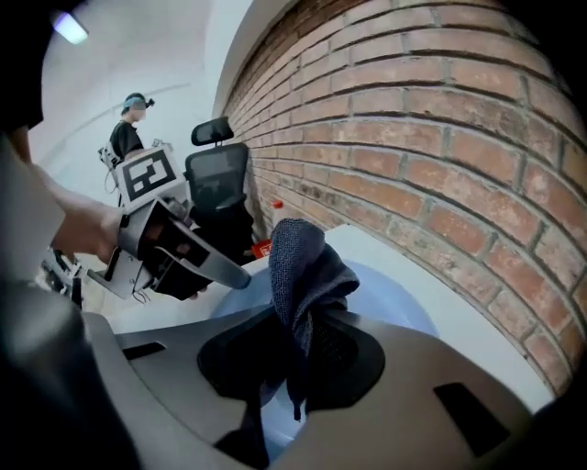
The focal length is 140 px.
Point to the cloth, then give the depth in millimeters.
column 298, row 262, 93 millimetres
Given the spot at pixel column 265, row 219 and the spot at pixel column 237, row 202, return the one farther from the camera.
The spot at pixel column 265, row 219
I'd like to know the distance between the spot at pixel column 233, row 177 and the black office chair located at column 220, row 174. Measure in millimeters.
102 millimetres
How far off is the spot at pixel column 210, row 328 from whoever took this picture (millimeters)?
58 millimetres
